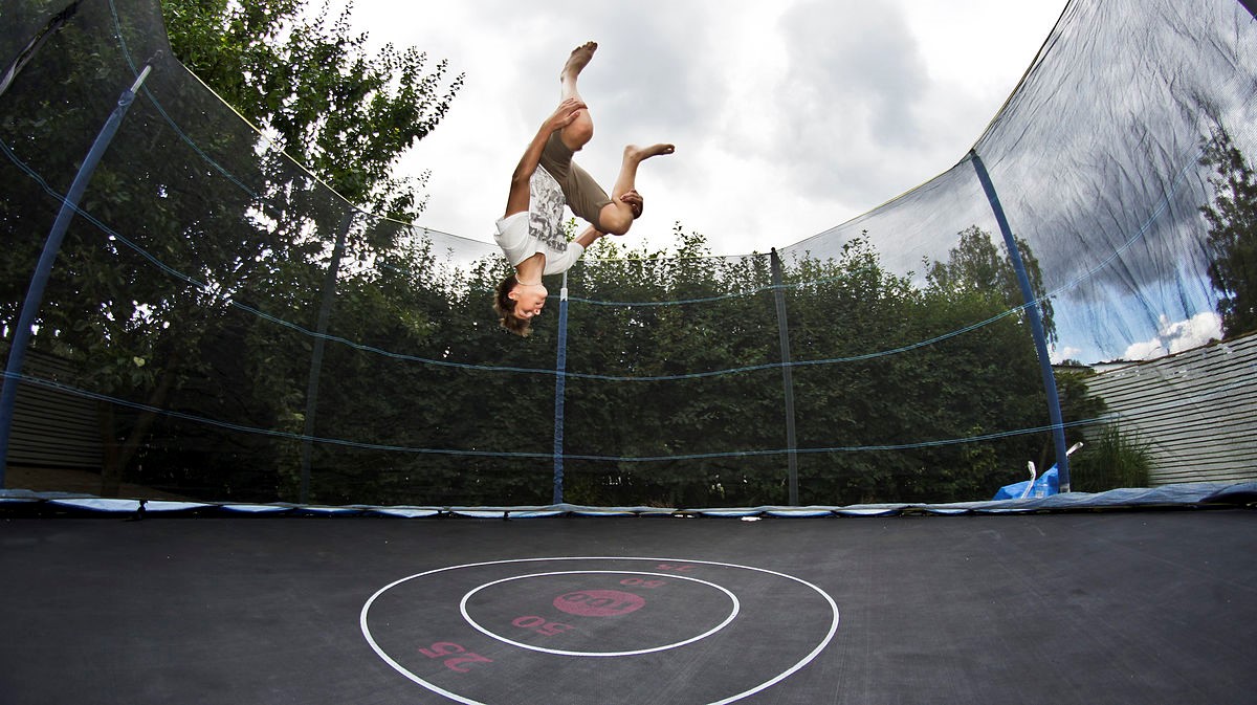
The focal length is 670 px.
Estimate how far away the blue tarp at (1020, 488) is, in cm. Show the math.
Opposite edges: (992, 499), (1057, 472)
Physical size ≈ 28.7 cm
Size in pixels = √((1057 - 992)² + (499 - 472)²) = 70 px
Distance from the camera = focal length × physical size / size in pixels = 670 × 28.7 / 70 = 274.7 cm
